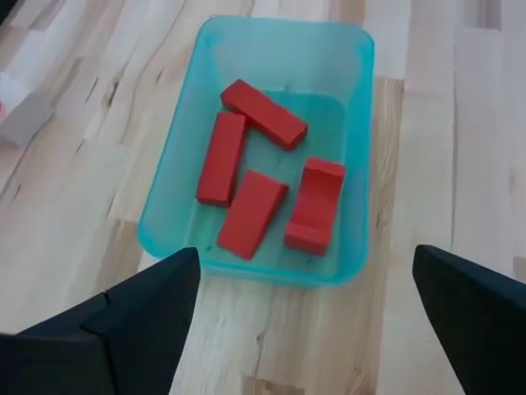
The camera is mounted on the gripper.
What two moves in the plane at right angles to the fingers would put the TCP in line with the red bar at <277, 124>?
left 0.7 centimetres, up 1.6 centimetres
How far does the arm still need to advance before the fingertips are even with the red bar at <277, 124>?
A) 40.5 centimetres B) 19.0 centimetres
B) 19.0 centimetres
